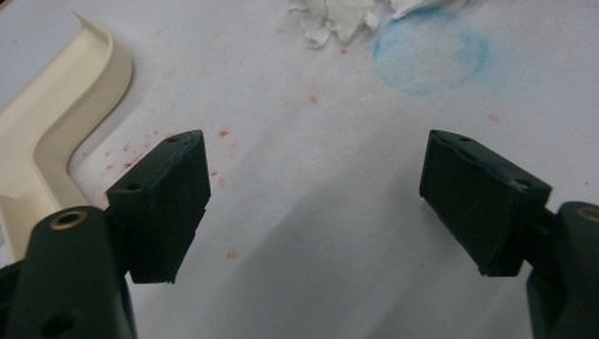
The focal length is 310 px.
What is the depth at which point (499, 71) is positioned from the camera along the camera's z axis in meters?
0.118

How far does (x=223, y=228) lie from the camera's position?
125 mm

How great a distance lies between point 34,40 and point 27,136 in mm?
115

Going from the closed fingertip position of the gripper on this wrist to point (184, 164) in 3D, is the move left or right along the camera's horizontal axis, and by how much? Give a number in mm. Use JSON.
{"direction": "left", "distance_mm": 38}

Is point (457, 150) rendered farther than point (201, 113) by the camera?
No

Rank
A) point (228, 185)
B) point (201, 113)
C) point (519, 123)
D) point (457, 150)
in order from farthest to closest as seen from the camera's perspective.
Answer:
point (201, 113) → point (228, 185) → point (519, 123) → point (457, 150)

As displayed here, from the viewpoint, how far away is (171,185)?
81 mm

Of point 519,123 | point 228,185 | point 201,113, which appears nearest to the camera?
point 519,123

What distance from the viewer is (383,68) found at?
0.443 ft

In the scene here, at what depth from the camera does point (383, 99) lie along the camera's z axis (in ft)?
0.421

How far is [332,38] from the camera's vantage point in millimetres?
152

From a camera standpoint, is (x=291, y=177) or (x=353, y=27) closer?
(x=291, y=177)

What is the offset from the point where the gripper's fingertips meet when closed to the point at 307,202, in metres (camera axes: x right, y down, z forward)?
(-0.002, 0.017, 0.011)

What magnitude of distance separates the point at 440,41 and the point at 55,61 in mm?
253

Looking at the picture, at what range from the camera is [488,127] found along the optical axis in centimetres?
11.0

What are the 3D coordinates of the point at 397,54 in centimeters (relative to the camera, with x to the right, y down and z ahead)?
(4.4, -5.1, 13.6)

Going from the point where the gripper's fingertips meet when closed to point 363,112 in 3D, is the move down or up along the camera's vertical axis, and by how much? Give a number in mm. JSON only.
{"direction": "up", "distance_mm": 19}

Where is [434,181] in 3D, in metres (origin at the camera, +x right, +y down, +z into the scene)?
(0.040, 0.003, 0.091)

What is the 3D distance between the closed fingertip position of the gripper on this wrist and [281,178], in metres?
0.024

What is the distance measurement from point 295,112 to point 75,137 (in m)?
0.127

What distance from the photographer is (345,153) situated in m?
0.123

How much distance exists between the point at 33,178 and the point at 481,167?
0.721 ft

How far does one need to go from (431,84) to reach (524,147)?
0.136ft

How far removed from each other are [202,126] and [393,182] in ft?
0.315

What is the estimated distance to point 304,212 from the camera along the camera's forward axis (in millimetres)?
118

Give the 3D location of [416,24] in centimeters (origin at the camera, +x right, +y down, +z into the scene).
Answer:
(5.3, -6.7, 14.0)

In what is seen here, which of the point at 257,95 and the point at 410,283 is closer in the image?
the point at 410,283
